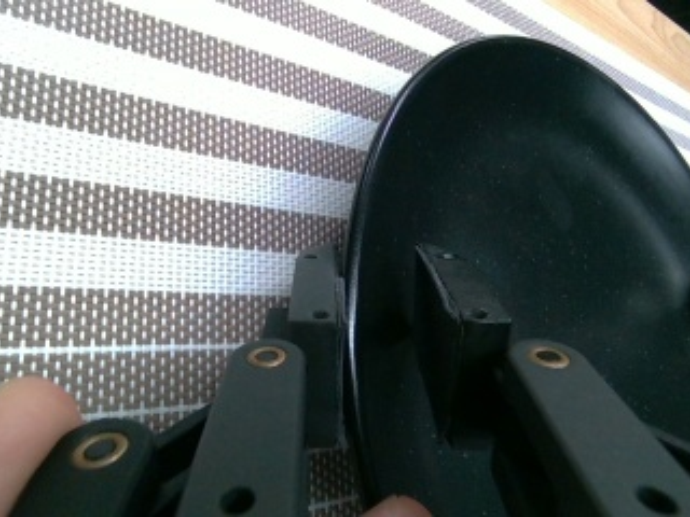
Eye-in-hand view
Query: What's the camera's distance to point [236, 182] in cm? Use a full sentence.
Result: Point [236, 182] has a depth from the camera of 11.5 cm.
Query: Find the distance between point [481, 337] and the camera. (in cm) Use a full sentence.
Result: Point [481, 337] sits 7.5 cm from the camera.
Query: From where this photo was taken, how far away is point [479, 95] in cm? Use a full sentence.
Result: Point [479, 95] lies at roughly 14.8 cm from the camera.
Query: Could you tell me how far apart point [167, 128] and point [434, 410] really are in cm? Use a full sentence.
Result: From point [167, 128] to point [434, 410] it is 8.5 cm.
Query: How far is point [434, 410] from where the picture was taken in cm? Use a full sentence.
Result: The depth at point [434, 410] is 8.6 cm.
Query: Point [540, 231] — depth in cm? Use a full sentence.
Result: The camera's distance to point [540, 231] comes out to 17.3 cm.
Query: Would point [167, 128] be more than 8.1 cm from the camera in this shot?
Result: Yes
